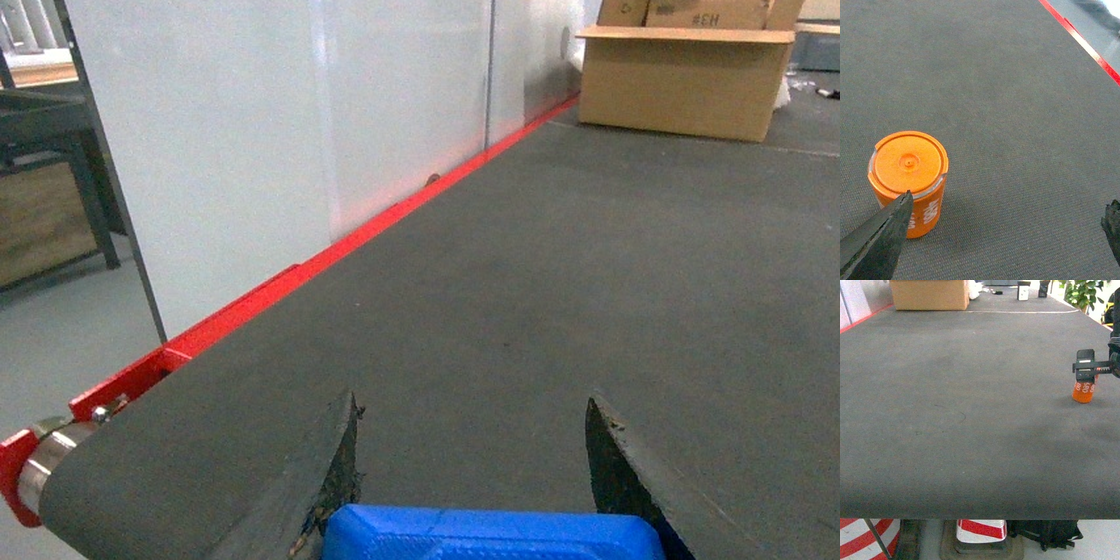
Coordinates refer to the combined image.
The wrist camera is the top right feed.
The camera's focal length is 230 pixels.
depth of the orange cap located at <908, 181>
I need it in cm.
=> Somewhere near 12.0 centimetres.
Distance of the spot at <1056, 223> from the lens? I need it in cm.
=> Looks like 19.9 centimetres.
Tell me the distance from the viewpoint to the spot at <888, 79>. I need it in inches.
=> It's 10.8 inches away.
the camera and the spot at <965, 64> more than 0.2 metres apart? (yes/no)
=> Yes.
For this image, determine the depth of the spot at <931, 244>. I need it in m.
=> The camera is 0.168 metres from the spot at <931, 244>.
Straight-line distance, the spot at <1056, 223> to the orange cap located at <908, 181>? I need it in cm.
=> 14.0 centimetres
